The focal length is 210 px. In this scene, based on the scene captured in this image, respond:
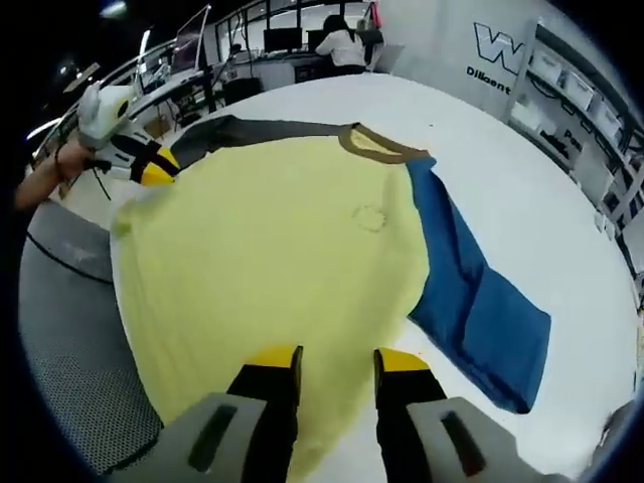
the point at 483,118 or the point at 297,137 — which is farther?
the point at 483,118

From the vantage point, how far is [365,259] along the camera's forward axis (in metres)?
0.175

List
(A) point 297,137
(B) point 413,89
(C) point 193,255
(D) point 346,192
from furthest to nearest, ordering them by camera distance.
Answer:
(B) point 413,89 > (A) point 297,137 > (D) point 346,192 > (C) point 193,255

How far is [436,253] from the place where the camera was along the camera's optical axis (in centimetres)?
17.4

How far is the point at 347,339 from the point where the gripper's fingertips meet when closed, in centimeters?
1.3

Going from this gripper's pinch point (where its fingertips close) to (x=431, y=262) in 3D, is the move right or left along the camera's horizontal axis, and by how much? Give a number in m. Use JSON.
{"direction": "right", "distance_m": 0.071}

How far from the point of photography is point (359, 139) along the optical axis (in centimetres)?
28.3

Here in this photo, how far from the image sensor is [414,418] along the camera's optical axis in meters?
0.048

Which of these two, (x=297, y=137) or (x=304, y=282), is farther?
(x=297, y=137)

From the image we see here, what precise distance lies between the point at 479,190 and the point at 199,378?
38.2 cm

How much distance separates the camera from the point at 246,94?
69.85 inches

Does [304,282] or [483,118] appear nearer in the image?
[304,282]

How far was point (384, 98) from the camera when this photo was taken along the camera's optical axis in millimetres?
454

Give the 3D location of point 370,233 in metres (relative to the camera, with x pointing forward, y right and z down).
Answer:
(0.189, 0.033, -0.016)

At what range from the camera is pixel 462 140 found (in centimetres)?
34.1

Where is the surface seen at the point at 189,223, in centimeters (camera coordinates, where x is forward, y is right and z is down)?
(19.0, -15.6, -3.0)

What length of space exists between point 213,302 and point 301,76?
2206mm

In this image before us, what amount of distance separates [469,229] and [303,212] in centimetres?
17.2

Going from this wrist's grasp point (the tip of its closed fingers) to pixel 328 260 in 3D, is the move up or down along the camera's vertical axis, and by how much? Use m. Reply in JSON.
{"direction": "up", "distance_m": 0.048}

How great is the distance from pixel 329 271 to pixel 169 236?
0.178m

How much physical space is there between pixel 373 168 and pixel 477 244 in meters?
0.148

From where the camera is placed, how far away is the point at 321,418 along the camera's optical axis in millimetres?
108

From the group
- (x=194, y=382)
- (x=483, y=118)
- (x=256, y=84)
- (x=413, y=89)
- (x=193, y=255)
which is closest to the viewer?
(x=194, y=382)

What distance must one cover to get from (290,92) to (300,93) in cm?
3.8

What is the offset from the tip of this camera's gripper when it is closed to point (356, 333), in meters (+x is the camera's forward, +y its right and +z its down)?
(0.015, 0.004, 0.003)

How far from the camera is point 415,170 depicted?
0.744ft

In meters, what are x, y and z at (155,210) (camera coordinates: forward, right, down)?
(0.202, -0.235, -0.054)
